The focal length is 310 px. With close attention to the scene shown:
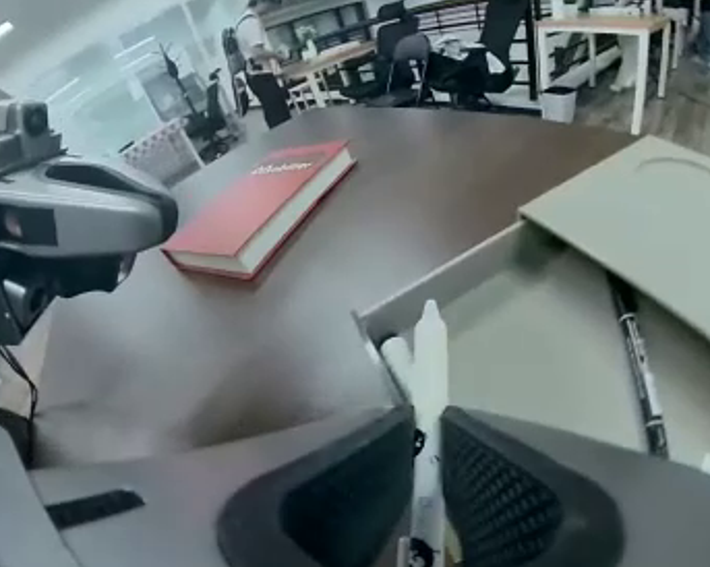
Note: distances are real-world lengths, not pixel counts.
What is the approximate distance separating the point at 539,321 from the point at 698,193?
6.05 inches

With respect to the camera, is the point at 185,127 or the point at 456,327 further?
the point at 185,127

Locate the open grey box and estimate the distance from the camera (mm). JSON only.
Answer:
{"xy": [541, 354], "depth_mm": 159}

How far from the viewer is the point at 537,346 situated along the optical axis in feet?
0.535

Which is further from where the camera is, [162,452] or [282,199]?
[282,199]

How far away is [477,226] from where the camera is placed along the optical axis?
0.262 metres

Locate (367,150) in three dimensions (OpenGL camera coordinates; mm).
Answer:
(14, 213, -477)

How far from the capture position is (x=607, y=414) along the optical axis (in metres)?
0.121

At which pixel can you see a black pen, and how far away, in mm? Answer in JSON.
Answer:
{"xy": [638, 354], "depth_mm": 122}

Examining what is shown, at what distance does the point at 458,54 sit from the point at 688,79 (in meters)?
2.660

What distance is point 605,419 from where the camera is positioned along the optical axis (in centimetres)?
12.0

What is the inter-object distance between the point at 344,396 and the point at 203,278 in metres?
0.255

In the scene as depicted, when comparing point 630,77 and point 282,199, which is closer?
point 282,199

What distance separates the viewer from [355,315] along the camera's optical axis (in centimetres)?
19.1

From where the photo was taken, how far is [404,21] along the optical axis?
2.115 meters

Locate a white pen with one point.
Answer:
[427,354]

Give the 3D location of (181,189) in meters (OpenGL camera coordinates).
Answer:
(-0.429, 0.218, -0.725)

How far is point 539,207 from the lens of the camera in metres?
0.180

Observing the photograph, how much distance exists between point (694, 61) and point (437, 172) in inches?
201.73

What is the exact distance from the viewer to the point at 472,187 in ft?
1.005
